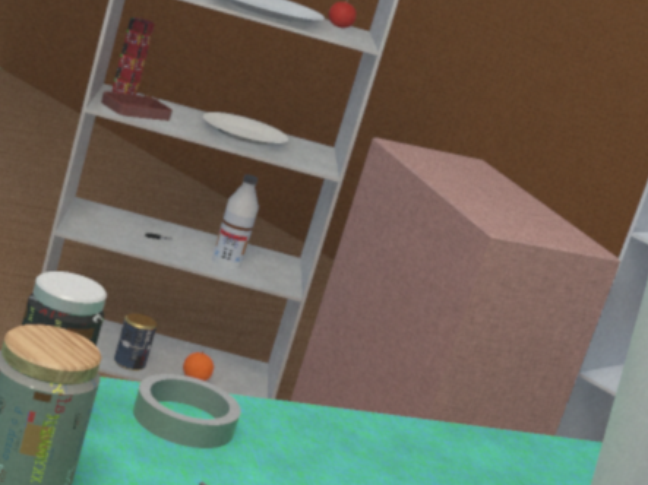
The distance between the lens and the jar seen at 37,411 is 98.7 centimetres.
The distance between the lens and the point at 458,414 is 214.2 centimetres.
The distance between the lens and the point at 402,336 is 224.8 centimetres.
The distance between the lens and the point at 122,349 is 292.6 centimetres.
